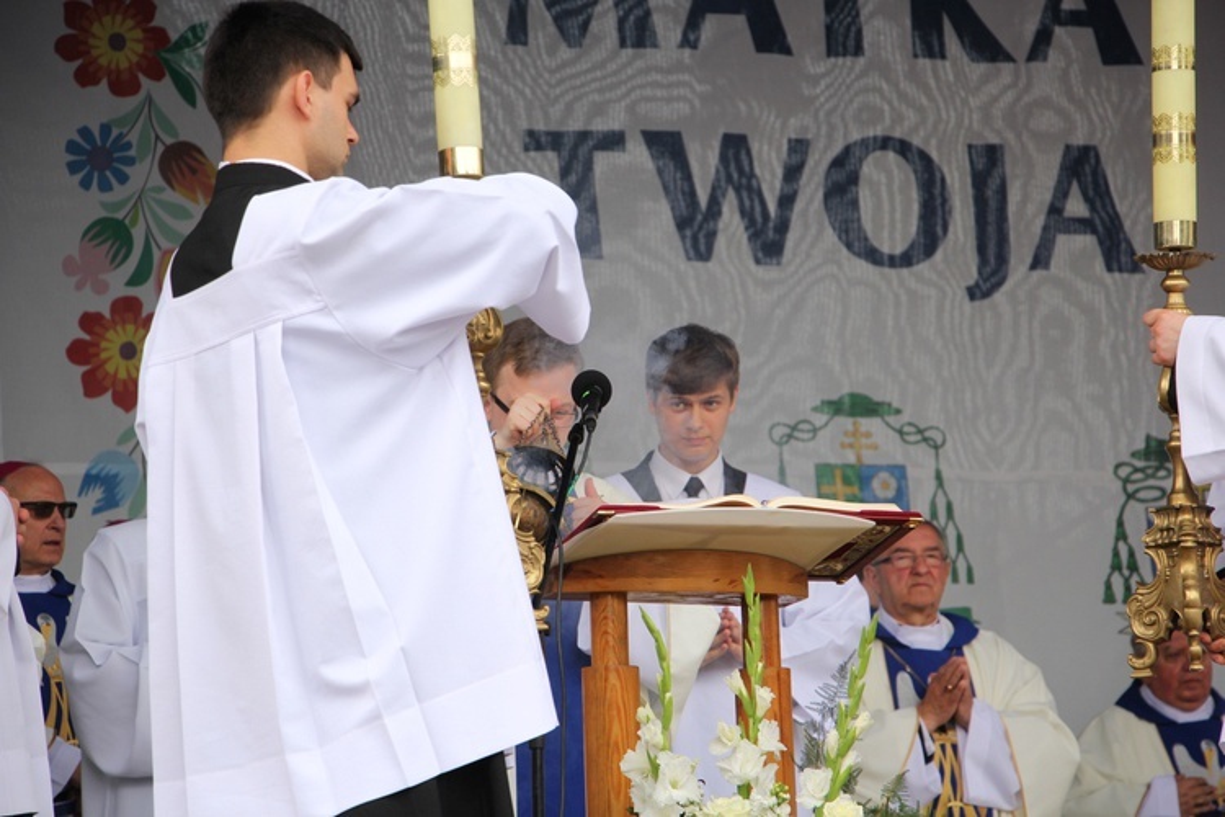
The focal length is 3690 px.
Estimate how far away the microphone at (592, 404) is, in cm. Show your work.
Edges: (590, 369), (590, 434)
True size across the line of sight ≈ 12.1 cm
Apparent size = 434 - 369 = 65 px
Depth = focal length · true size / apparent size = 3690 · 12.1 / 65 = 686.9 cm
